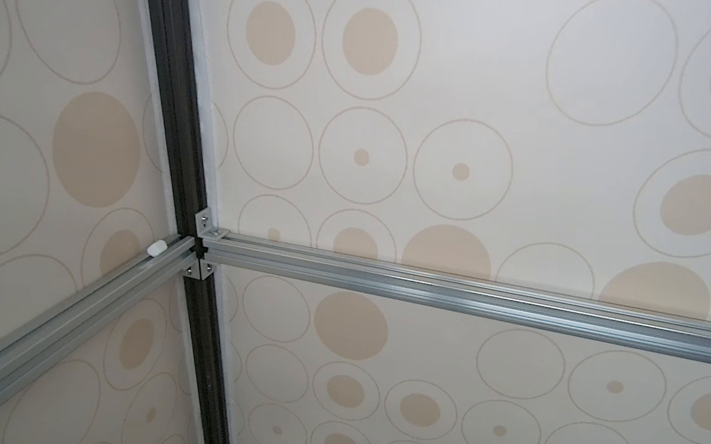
The depth of point (169, 32) is 45 centimetres.
As the crow flies, point (31, 353) to point (169, 32) is 32 centimetres.
The straight-line distance between point (390, 327) and point (164, 413) is 34 centimetres.
